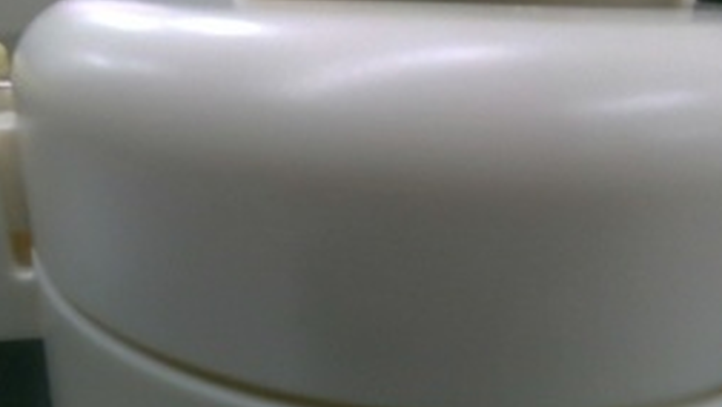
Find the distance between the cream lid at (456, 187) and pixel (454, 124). 0.4 cm
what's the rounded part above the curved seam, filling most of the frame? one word Lid
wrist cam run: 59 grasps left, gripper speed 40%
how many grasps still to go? 59 grasps left
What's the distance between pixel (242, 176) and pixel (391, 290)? 1.3 cm
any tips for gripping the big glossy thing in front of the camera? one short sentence Back off for a clearer view first, then grip gently since the smooth curved surface could slip.
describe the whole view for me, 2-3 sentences A smooth, off-white, rounded plastic piece fills nearly the whole frame, with light reflecting off its top edge. A curved seam runs below it, and part of a pale fitting shows at the left edge. The image is blurry and very close up, with a dark patch in the bottom left corner.
